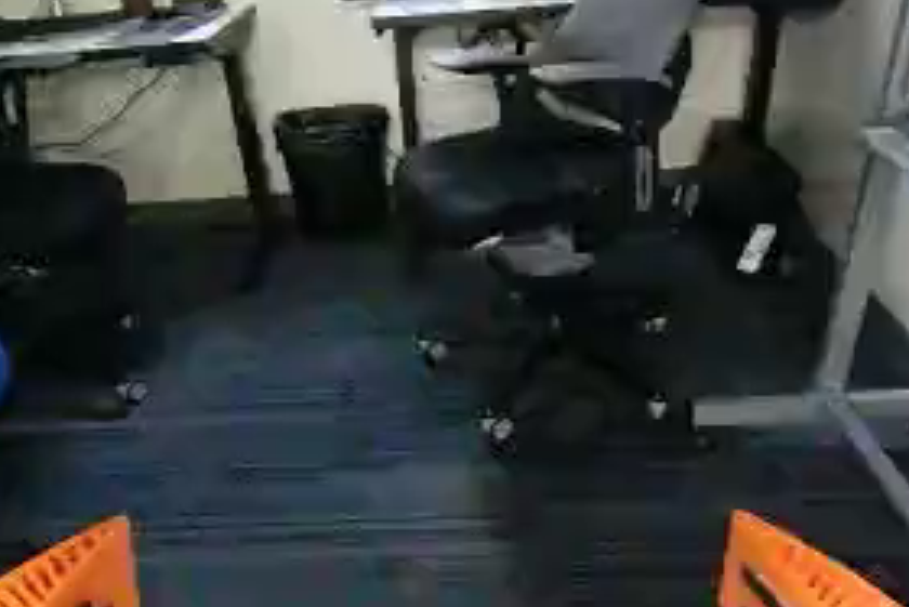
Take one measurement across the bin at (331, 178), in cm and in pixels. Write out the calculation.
Actual size ≈ 42.4 cm
Edge pixels: (331, 108), (331, 238)
Apparent size = 238 − 108 = 130 px
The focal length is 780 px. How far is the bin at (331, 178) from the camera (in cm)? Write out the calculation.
Depth = focal length × actual size ÷ apparent size = 780 × 42.4 ÷ 130 = 254.4 cm
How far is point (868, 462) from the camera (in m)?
1.42
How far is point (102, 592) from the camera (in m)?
0.17
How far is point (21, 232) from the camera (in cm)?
163.3
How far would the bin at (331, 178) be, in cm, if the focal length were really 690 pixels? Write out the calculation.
Depth = focal length × actual size ÷ apparent size = 690 × 42.4 ÷ 130 = 225.0 cm
